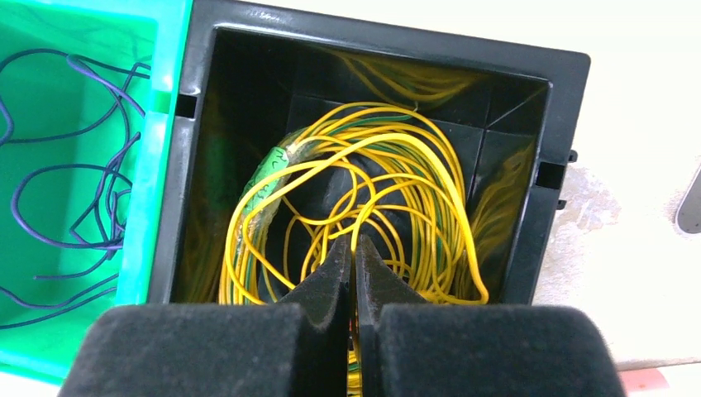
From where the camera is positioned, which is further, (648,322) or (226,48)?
(648,322)

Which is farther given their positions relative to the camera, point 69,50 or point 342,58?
point 69,50

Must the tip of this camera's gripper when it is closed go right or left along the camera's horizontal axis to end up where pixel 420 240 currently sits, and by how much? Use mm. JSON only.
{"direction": "right", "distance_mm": 33}

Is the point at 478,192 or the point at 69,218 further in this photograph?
the point at 69,218

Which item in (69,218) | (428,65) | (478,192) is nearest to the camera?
(428,65)

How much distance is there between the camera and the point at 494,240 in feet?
0.399

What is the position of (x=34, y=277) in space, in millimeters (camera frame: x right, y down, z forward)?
(-157, 35, 172)

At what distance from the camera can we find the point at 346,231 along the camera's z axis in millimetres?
174

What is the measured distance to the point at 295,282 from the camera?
0.187 m

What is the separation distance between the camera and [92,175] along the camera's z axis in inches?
7.95

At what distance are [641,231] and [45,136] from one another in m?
0.302

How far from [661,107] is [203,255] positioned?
0.213 meters

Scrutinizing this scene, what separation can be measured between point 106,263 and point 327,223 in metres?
0.134

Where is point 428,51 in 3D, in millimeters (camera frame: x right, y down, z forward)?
(21, -45, 104)

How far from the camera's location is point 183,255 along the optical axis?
120 millimetres

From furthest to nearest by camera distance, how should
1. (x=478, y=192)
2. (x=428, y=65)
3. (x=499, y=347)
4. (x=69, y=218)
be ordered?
(x=69, y=218) > (x=478, y=192) > (x=428, y=65) > (x=499, y=347)

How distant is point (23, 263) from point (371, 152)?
0.622ft

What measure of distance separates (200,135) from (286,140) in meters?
0.039

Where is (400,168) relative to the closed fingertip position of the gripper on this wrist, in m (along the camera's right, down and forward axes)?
(0.023, -0.033, 0.024)

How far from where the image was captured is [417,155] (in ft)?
0.549

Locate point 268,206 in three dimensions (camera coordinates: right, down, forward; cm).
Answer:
(-3.6, 0.1, 14.5)

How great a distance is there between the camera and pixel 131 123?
19.9cm

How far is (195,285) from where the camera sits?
0.129m

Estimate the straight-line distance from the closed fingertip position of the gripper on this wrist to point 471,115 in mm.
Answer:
74

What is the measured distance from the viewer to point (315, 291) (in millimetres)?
86

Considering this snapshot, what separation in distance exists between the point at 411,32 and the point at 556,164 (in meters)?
0.056

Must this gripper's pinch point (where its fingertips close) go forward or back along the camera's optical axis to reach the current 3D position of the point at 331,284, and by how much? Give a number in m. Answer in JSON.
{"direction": "back", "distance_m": 0.059}
